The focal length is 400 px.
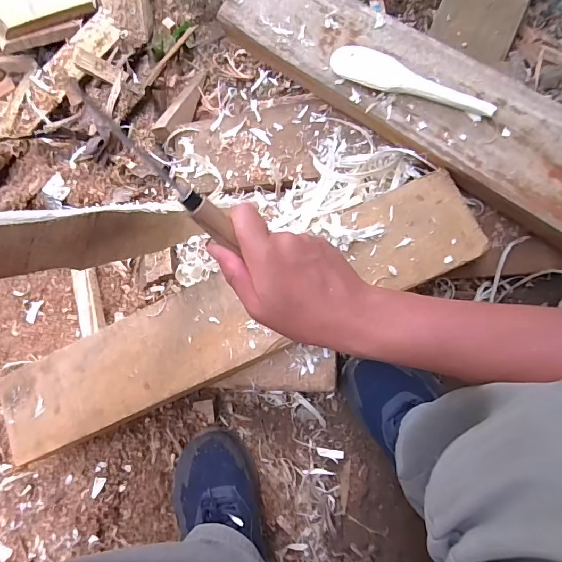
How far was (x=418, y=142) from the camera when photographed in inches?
18.98

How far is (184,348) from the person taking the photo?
1.650 ft

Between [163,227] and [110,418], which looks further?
[110,418]

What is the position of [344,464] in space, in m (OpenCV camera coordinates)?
(0.084, 0.246, 0.541)

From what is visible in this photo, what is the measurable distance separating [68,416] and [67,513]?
0.453ft

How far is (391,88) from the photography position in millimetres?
485

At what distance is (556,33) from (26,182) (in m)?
0.851

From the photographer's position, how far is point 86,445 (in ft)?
1.917

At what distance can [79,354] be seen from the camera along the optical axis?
0.530 meters

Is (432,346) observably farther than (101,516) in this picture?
No

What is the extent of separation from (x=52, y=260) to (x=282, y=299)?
18.6 cm

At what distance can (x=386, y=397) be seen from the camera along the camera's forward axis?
1.676 ft

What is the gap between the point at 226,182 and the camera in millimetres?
615

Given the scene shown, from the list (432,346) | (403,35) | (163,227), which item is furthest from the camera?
(403,35)

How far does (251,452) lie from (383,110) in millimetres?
492

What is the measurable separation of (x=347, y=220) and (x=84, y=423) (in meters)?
0.417

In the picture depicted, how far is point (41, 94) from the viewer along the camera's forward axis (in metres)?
0.697

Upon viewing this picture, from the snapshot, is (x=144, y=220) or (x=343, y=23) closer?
(x=144, y=220)

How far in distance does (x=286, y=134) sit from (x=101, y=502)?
573 mm

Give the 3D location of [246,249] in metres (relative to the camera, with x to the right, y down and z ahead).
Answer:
(-0.026, -0.023, 0.302)

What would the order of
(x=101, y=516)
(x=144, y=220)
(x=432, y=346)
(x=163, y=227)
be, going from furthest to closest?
(x=101, y=516), (x=163, y=227), (x=144, y=220), (x=432, y=346)

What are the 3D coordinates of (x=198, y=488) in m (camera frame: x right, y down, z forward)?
(-0.108, 0.270, 0.526)

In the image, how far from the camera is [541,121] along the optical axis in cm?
43.9
